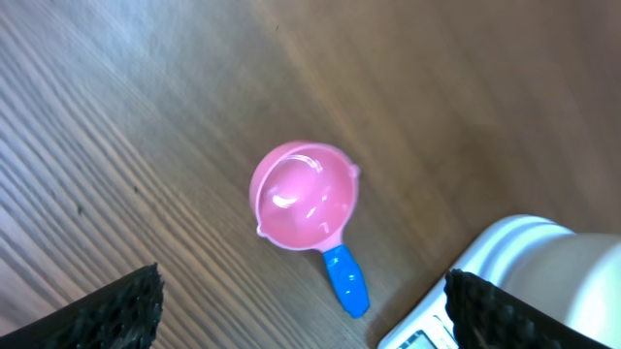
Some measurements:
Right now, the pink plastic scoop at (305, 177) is 13.6 centimetres from the gripper tips.
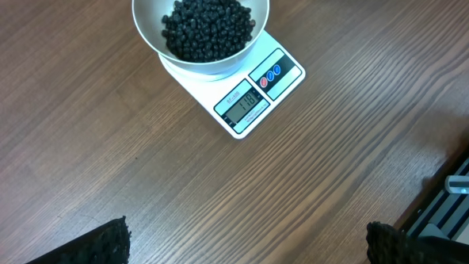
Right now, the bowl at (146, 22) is 32.7 centimetres from the gripper tips.
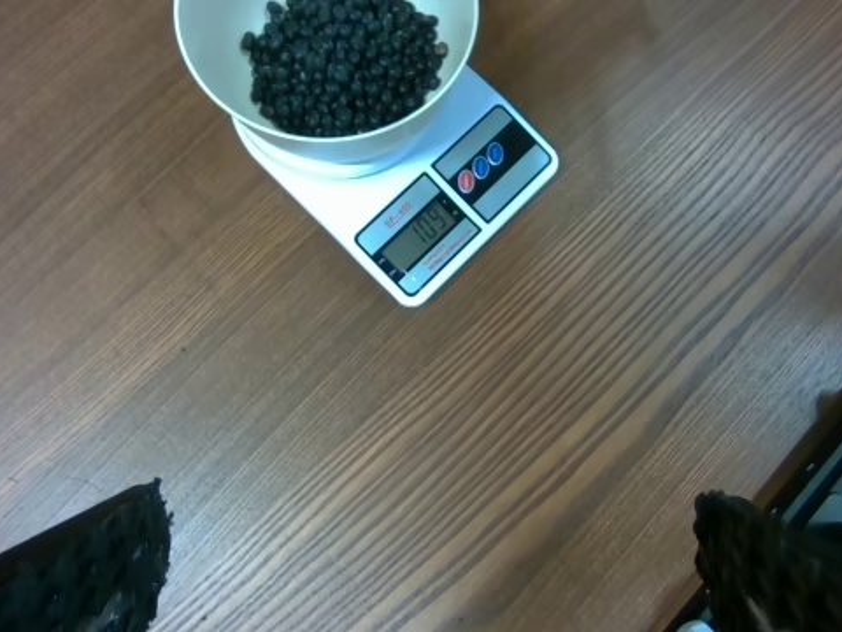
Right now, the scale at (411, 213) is 30.0 centimetres from the gripper tips.
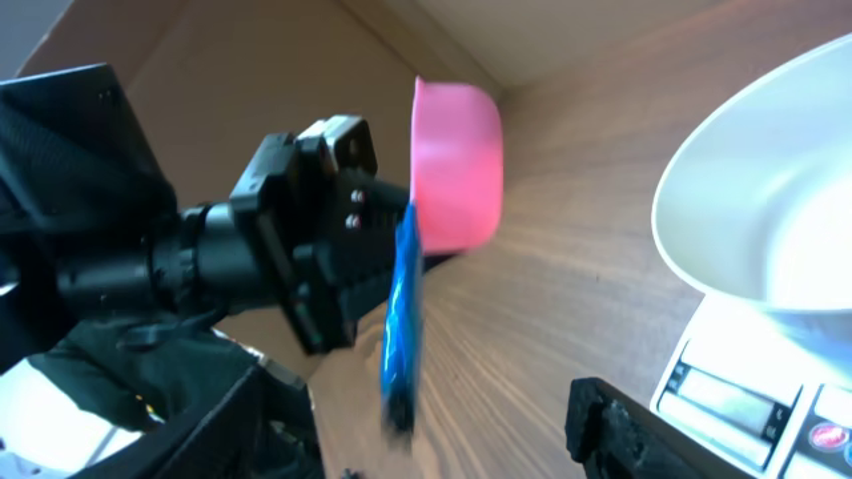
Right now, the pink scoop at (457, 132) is 10.2 centimetres from the gripper tips.
